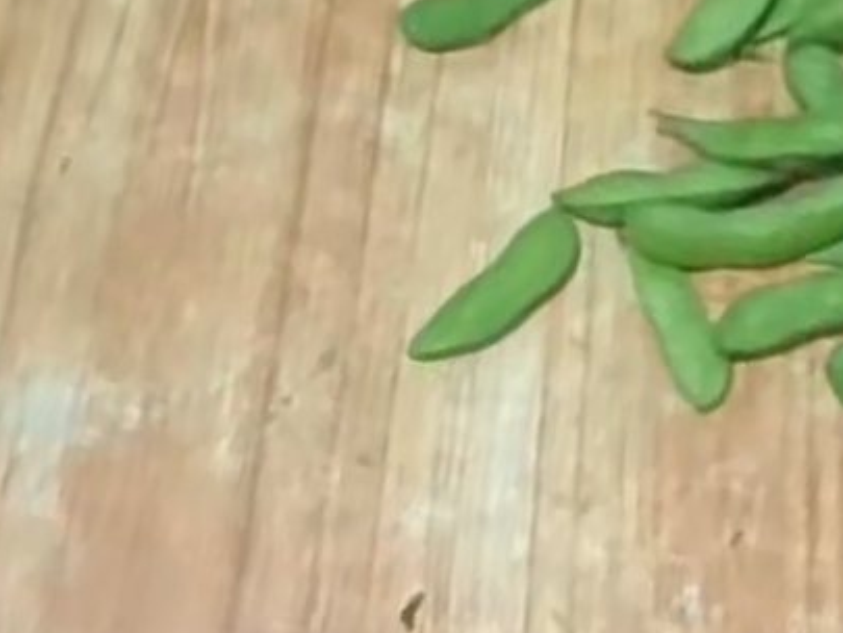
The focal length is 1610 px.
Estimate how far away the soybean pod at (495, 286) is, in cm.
31.1
